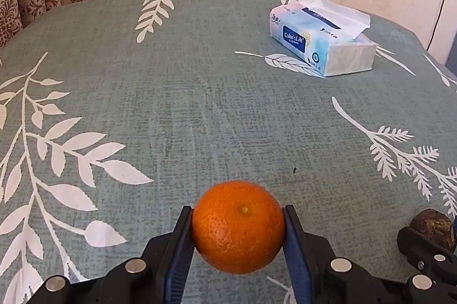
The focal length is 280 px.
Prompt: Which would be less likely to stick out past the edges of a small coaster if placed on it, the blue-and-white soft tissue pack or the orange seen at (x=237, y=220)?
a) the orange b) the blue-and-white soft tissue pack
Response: a

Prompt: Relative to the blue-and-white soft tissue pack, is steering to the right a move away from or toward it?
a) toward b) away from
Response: a

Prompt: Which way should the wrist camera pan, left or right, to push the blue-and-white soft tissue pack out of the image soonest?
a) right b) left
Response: b

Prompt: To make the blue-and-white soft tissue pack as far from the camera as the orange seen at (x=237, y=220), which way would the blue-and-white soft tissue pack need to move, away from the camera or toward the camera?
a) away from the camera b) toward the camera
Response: b

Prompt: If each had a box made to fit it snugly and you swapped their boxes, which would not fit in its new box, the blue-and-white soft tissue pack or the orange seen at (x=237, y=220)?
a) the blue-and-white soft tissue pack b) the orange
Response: a

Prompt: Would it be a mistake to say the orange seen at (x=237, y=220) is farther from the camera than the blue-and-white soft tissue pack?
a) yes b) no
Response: a

